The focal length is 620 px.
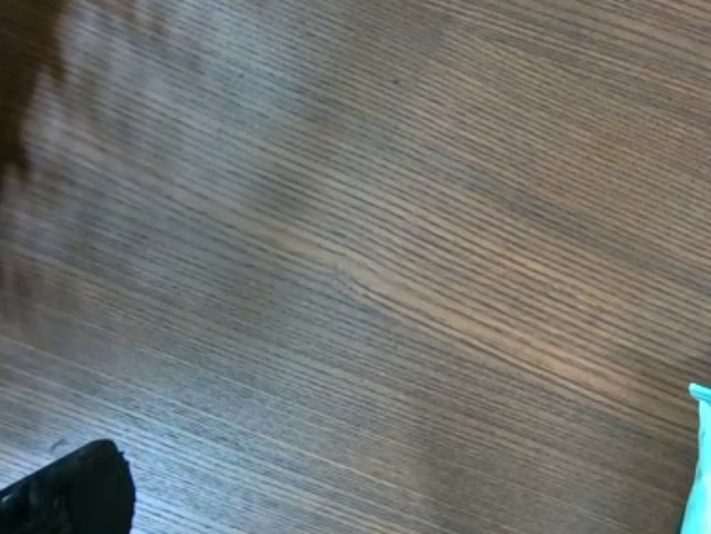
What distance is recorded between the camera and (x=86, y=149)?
9.30 inches

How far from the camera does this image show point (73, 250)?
23.9cm

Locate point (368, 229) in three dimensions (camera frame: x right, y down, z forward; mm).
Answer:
(5, -13, 217)

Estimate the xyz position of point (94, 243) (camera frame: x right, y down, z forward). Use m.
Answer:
(-0.091, -0.009, 0.237)

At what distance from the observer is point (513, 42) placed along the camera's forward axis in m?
0.204

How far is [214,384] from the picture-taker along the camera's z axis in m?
0.230

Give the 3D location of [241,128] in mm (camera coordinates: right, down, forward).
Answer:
(-39, -48, 225)

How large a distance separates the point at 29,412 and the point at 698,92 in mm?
262

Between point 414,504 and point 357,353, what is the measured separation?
5.7 cm

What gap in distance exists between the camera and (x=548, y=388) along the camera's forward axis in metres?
0.207

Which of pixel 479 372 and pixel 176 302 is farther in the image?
pixel 176 302

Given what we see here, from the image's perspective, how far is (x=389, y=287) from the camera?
21.6 centimetres

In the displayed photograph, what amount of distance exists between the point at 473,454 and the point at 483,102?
122 millimetres

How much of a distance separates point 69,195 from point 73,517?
0.592 ft

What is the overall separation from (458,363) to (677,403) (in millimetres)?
77

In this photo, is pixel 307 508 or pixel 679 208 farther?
pixel 307 508

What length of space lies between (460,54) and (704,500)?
0.162 metres

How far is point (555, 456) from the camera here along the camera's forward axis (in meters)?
0.207

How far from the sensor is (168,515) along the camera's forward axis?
0.236m

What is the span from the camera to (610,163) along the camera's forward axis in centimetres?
19.9

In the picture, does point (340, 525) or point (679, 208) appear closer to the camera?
point (679, 208)
